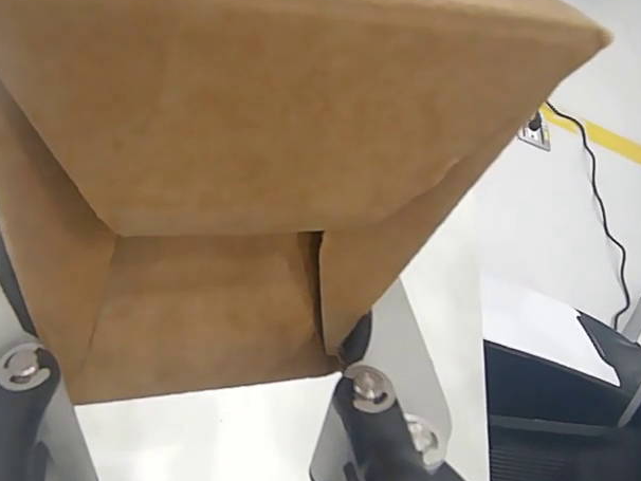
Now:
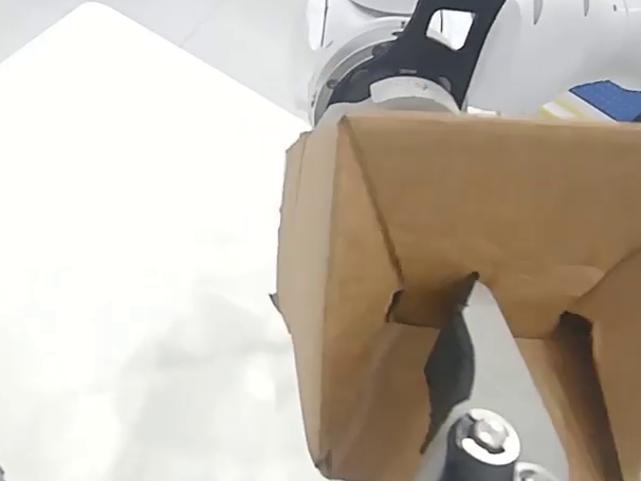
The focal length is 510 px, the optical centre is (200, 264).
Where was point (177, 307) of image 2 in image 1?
hidden
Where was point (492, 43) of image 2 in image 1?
out of view
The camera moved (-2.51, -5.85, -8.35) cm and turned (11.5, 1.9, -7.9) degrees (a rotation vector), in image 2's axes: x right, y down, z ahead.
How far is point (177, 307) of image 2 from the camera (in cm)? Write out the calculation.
Same point in image 1: hidden, so can't triangulate
Depth by eye ~ 47.4 cm
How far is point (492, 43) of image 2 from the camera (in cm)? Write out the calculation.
Same point in image 1: out of view, so can't triangulate
Depth by eye ~ 29.7 cm
